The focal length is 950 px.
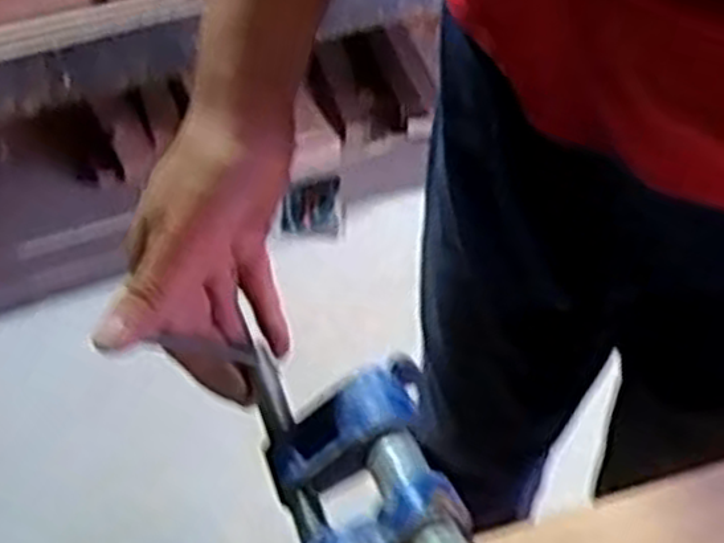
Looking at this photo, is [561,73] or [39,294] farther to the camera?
[39,294]

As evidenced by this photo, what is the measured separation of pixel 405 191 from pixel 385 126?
0.134 metres

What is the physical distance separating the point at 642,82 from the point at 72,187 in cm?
152.5

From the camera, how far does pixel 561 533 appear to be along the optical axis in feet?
1.495

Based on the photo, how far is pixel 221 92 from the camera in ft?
1.457

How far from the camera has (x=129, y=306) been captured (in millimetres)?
444

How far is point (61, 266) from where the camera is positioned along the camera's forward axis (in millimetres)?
1726

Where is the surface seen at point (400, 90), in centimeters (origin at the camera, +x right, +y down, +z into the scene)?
(7.7, -36.7, 189.8)

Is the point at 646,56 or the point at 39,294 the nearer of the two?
the point at 646,56

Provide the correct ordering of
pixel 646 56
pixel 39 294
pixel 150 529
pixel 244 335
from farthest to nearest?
pixel 39 294 > pixel 150 529 > pixel 244 335 > pixel 646 56

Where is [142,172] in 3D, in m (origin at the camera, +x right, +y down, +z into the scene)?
(-0.435, -0.198, 1.870)

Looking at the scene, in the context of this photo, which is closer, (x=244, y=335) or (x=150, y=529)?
(x=244, y=335)

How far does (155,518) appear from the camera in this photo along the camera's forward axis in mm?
1304

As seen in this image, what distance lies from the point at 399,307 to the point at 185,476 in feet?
2.053

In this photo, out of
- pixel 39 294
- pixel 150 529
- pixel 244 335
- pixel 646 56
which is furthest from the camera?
pixel 39 294

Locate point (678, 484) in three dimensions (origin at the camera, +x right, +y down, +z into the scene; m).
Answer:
(0.158, 0.105, 0.488)

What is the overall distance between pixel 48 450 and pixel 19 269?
35.4 centimetres

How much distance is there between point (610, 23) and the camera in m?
0.462

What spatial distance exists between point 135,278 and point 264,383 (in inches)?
3.94

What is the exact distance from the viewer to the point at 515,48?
52.3 cm

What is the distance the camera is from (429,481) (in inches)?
17.26

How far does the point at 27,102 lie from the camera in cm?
141.6

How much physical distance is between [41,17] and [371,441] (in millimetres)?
1253
